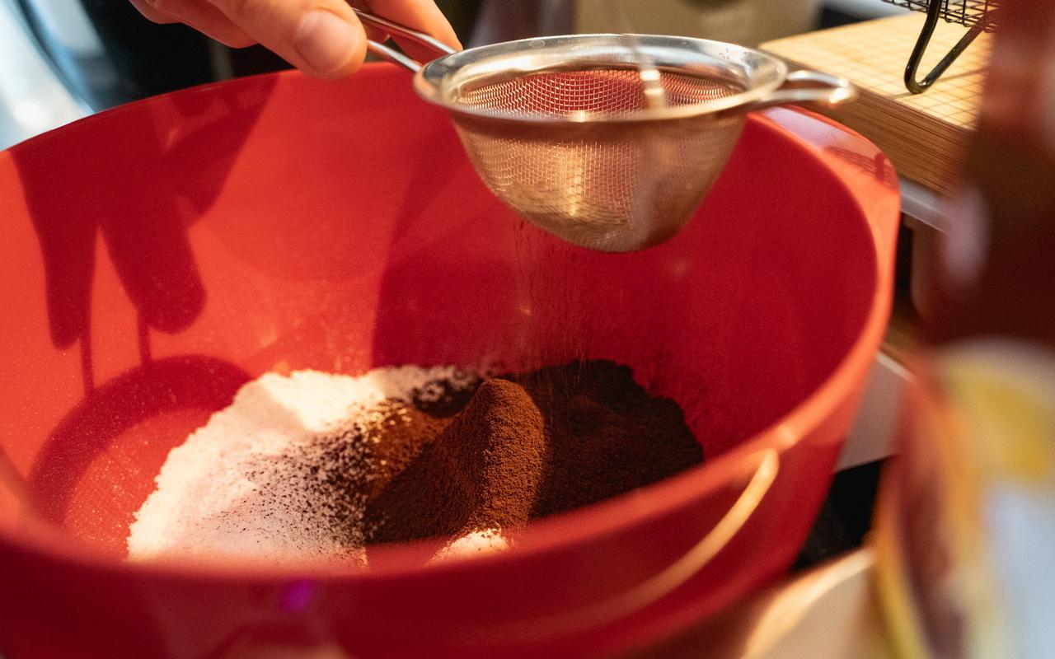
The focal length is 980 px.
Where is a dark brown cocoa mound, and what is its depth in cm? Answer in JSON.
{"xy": [531, 454], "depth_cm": 22.1}
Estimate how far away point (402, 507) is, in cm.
22.2
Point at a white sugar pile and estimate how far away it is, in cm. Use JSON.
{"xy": [279, 470], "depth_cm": 23.5}
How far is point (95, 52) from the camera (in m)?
0.25
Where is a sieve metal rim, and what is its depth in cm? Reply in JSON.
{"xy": [534, 63], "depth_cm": 23.3}
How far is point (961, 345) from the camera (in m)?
0.12
